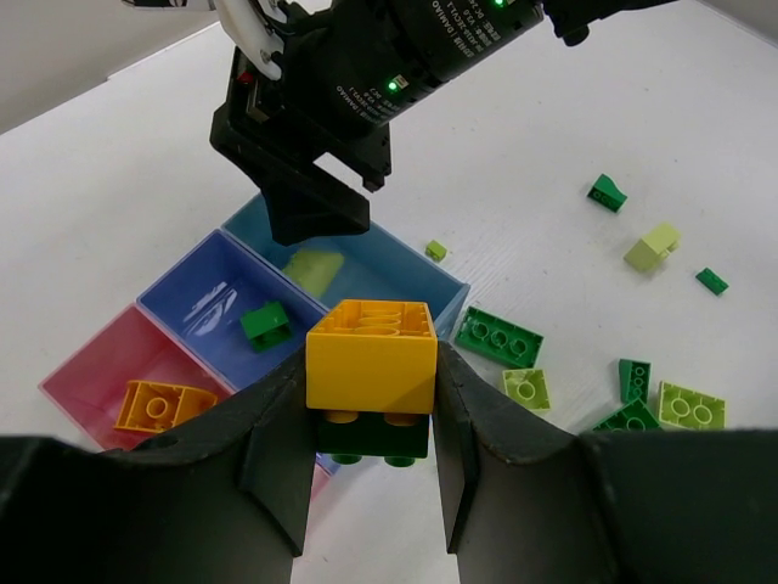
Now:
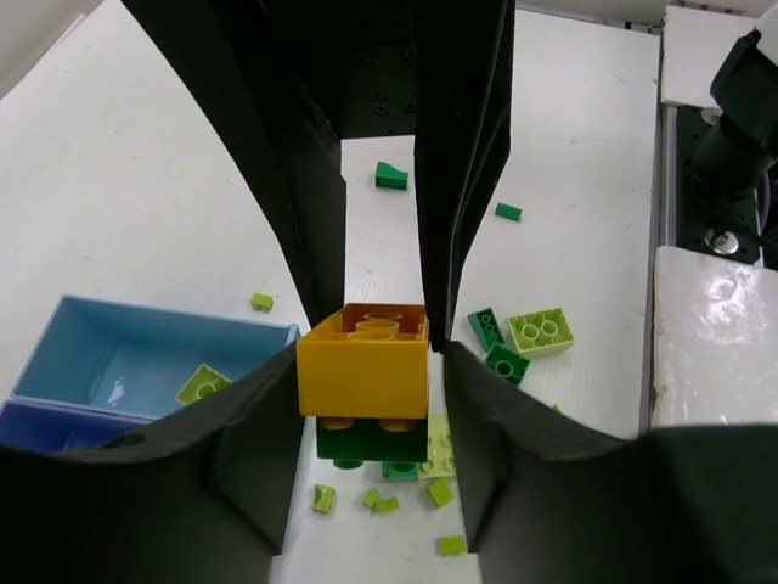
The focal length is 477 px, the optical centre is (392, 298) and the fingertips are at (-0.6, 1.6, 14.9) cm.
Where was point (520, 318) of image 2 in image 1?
[676, 388]
